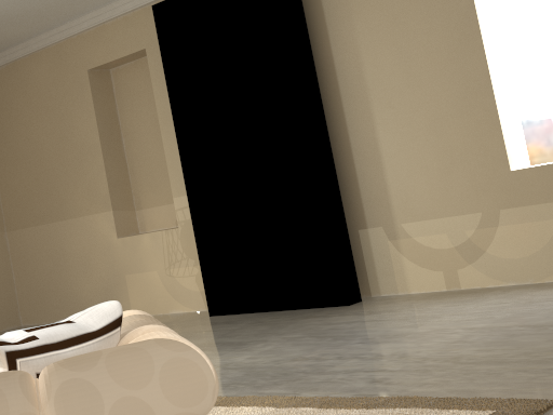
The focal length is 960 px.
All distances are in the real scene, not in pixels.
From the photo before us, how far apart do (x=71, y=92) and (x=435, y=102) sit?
330 centimetres

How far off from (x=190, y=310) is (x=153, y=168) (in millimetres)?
1162

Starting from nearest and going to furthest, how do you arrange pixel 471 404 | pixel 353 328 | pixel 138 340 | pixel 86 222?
pixel 138 340
pixel 471 404
pixel 353 328
pixel 86 222

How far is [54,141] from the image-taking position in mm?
7750

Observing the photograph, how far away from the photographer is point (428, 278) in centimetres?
564

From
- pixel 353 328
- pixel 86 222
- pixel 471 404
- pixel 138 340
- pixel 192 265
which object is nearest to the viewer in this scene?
pixel 138 340

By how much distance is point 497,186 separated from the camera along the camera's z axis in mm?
5271

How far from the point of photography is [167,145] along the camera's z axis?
6.89 metres

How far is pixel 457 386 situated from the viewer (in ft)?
10.6

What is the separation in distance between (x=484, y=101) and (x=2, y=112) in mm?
4581

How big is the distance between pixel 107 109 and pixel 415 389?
4753mm

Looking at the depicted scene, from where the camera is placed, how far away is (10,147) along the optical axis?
8165 millimetres

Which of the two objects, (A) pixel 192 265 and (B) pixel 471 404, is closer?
(B) pixel 471 404

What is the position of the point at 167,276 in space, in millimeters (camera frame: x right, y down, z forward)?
(-800, 501, 7070)

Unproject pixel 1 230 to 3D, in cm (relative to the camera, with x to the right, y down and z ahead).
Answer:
(-241, 21, 833)

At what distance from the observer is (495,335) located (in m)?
3.98

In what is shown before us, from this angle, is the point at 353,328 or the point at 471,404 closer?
the point at 471,404

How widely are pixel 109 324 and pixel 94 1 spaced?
569 centimetres

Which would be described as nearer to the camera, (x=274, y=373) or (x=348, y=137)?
(x=274, y=373)

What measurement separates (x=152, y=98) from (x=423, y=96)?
8.32 feet

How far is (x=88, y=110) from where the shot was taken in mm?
7424

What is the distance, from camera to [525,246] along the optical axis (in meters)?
5.22

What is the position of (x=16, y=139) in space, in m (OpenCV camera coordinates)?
(-2.23, -0.58, 8.09)
